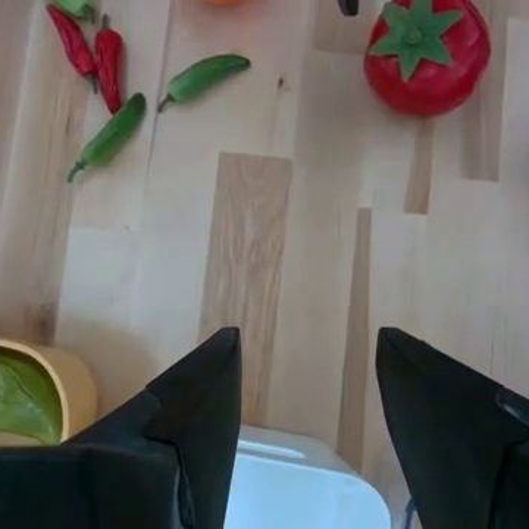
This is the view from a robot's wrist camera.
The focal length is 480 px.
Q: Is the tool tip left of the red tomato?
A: yes
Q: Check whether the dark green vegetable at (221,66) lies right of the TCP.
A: no
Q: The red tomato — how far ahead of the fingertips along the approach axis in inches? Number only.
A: 6.8
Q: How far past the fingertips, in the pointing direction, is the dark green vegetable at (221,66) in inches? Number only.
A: 8.8
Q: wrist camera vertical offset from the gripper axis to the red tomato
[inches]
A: up: 2.3
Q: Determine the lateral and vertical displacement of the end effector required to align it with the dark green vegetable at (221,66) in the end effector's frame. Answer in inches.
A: left: 1.5, then up: 2.9
